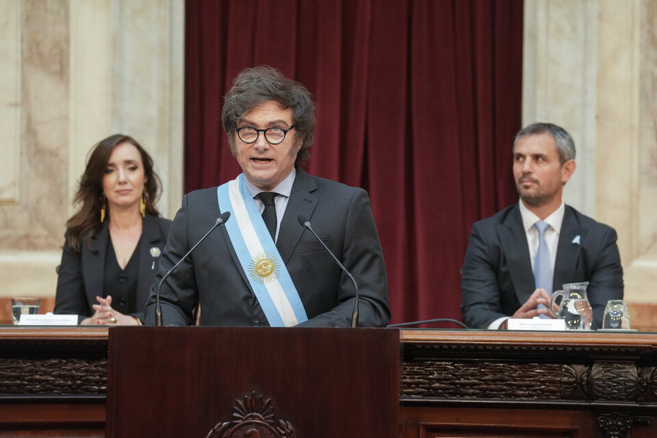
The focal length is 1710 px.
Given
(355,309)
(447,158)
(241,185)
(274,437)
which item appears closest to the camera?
(274,437)

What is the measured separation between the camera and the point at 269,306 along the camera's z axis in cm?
465

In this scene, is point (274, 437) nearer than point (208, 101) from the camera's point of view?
Yes

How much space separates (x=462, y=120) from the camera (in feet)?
30.3

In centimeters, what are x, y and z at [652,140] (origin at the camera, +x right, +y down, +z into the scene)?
(164, -40, 865)

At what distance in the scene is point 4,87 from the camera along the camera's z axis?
28.9 ft

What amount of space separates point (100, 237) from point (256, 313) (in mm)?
2752

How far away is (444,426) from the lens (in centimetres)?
492

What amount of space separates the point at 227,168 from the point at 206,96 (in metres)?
0.44

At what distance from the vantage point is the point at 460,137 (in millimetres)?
9227

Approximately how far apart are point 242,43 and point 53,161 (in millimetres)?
1228

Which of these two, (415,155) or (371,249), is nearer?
(371,249)

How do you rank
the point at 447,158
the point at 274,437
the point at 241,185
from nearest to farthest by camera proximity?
the point at 274,437
the point at 241,185
the point at 447,158

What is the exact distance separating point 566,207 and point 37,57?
9.82 feet

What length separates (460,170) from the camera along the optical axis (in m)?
9.16

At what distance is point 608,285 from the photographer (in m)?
6.99

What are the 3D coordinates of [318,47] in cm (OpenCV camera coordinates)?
(-5, -92, 922)

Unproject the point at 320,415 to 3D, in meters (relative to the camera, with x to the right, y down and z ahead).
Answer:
(-0.02, 0.41, 3.57)

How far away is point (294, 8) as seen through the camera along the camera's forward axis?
9.21 metres

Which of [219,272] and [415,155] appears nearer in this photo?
[219,272]

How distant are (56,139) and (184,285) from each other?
4100 millimetres

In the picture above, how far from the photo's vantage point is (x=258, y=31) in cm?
922

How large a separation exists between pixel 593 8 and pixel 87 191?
2871 millimetres
